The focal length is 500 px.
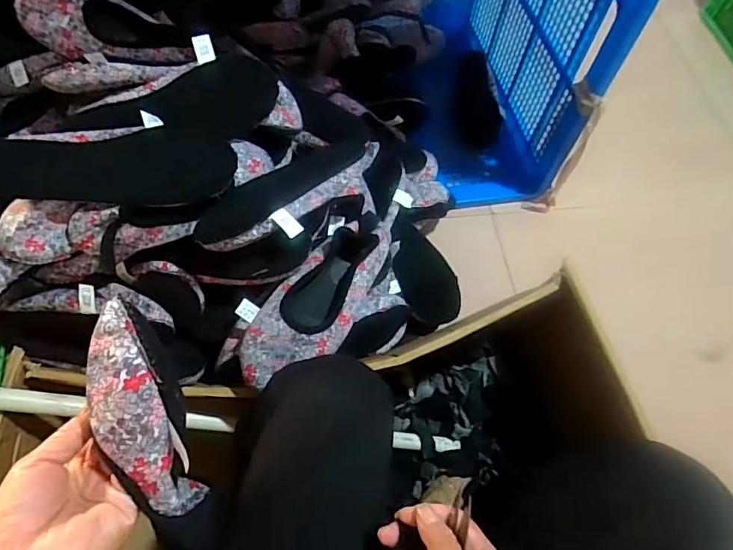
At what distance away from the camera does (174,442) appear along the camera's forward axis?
0.327m

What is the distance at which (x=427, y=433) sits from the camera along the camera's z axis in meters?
0.811

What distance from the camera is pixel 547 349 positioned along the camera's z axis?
726 millimetres

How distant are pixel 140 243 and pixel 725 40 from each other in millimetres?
1713

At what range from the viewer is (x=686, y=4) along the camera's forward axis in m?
1.619

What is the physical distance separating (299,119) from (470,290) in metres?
0.536

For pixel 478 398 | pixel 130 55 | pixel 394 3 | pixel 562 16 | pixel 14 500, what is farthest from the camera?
pixel 394 3

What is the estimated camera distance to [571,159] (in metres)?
1.013

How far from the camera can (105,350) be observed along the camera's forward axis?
30.8cm

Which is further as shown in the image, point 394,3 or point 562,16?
point 394,3

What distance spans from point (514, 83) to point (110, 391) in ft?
3.630

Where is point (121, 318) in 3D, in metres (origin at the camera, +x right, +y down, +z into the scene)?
(-0.156, 0.027, 0.309)

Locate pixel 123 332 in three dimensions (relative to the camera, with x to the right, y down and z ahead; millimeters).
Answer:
(-153, 36, 306)

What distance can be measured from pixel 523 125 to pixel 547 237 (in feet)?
0.850

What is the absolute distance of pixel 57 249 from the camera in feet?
1.784

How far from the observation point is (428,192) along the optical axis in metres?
0.993

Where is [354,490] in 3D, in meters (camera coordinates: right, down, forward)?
(-0.011, 0.187, 0.438)

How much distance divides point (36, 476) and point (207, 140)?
17.39 inches

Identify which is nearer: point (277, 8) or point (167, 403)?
point (167, 403)

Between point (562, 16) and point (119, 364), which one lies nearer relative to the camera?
point (119, 364)

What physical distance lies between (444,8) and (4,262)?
1170 millimetres

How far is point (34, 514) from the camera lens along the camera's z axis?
28.5cm

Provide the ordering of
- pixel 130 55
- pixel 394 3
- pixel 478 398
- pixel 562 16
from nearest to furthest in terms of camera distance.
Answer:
1. pixel 130 55
2. pixel 478 398
3. pixel 562 16
4. pixel 394 3
